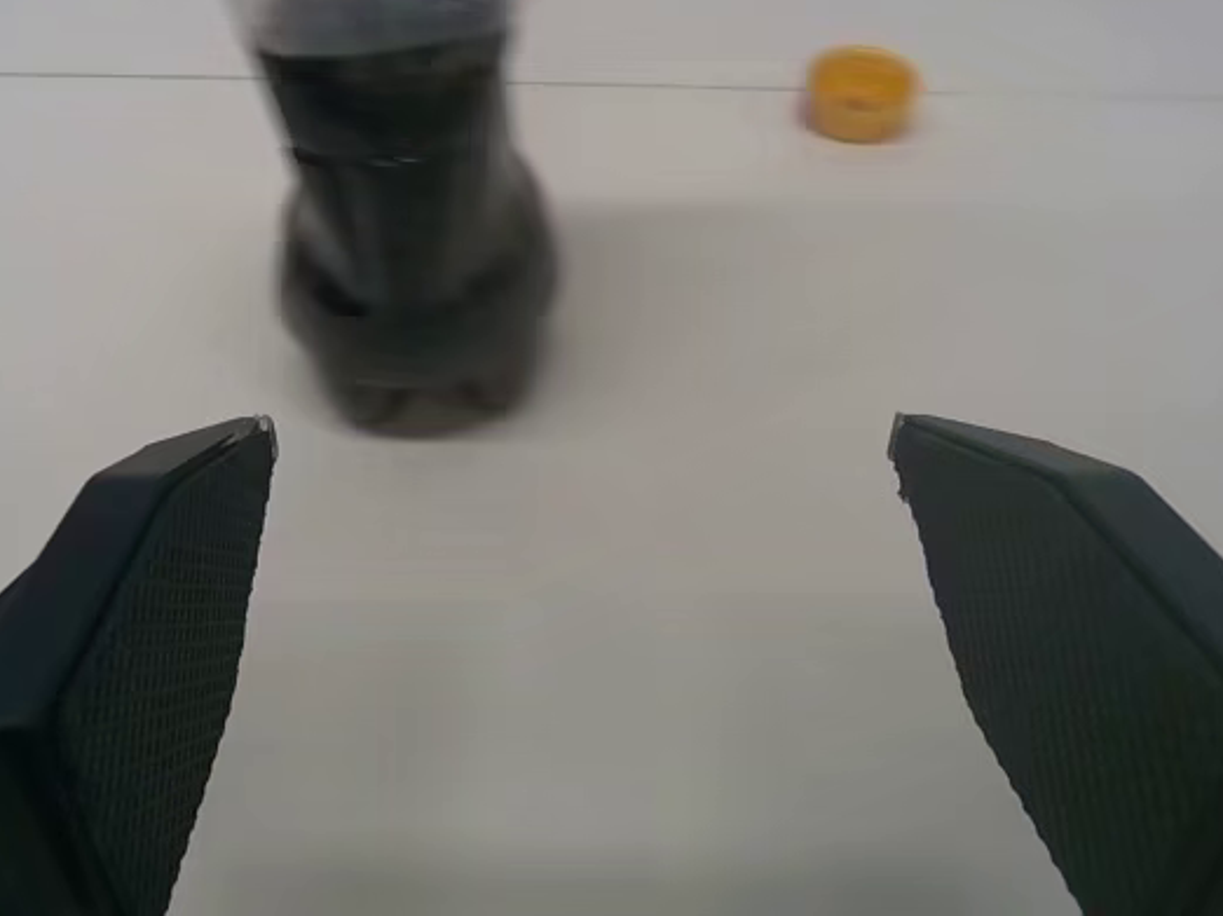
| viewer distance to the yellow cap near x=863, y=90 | 27 centimetres. |
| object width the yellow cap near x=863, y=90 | 3 centimetres. |
